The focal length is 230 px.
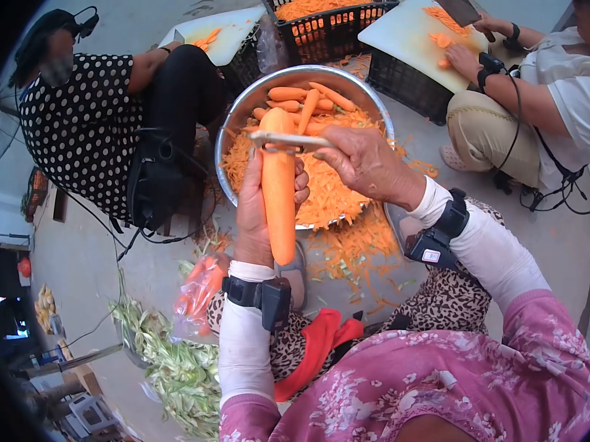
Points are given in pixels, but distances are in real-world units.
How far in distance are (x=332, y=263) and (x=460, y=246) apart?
51.7 cm

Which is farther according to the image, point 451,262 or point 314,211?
point 314,211

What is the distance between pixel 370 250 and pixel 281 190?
0.523 metres

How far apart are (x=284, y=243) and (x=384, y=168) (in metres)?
0.142

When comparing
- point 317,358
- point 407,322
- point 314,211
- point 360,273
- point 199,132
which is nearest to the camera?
point 317,358

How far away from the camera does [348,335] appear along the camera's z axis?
0.429 m

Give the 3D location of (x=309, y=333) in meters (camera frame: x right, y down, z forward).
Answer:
(0.022, 0.200, 0.368)

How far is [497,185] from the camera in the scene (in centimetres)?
63.0

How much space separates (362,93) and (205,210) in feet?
2.273

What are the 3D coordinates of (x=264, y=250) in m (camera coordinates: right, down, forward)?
(-0.039, 0.038, 0.291)

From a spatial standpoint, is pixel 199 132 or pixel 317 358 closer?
pixel 317 358

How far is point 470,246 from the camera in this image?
0.214 metres

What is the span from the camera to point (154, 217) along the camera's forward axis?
541 millimetres

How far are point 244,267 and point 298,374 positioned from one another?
0.724ft

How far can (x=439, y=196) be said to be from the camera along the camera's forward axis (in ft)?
0.722

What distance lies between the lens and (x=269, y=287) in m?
0.257

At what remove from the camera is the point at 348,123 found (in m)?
0.691

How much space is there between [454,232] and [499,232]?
0.068 meters

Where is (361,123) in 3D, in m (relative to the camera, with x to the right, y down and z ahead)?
(0.209, -0.313, 0.656)

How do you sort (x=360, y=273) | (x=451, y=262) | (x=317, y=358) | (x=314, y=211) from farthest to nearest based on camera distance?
(x=360, y=273) > (x=314, y=211) > (x=317, y=358) > (x=451, y=262)

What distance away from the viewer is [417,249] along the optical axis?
0.774 ft

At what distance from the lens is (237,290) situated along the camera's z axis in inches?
10.89

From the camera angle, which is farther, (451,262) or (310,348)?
(310,348)
